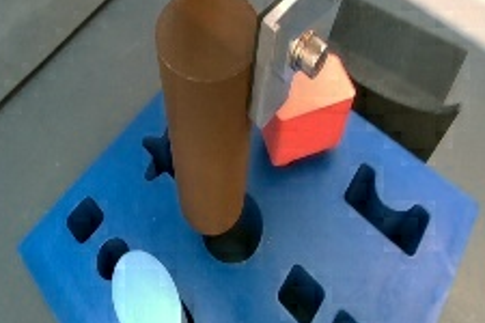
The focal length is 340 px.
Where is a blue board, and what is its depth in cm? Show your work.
Location: (335, 306)
Endpoints: (25, 241), (452, 279)
Size in pixels = √((452 − 25)² + (279 − 241)²) = 429 px
True size ≈ 28.3 cm
Distance from the camera = focal length × true size / size in pixels = 340 × 28.3 / 429 = 22.4 cm
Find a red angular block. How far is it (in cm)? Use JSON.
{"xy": [313, 117], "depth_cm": 21.4}
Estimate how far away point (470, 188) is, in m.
0.286
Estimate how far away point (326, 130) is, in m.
0.227
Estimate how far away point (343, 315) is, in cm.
20.7
